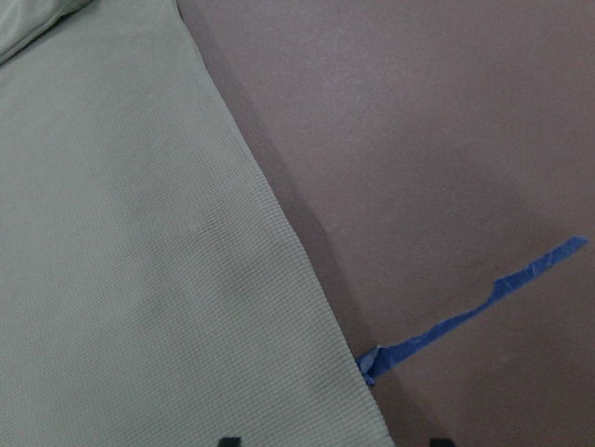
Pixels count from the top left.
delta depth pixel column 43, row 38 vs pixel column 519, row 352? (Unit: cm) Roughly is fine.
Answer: 15 cm
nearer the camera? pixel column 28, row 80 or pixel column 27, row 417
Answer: Pixel column 27, row 417
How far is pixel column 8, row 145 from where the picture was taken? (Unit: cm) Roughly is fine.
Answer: 29 cm
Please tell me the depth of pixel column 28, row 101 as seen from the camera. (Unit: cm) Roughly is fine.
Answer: 29 cm
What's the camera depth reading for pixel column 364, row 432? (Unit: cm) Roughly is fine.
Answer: 16 cm
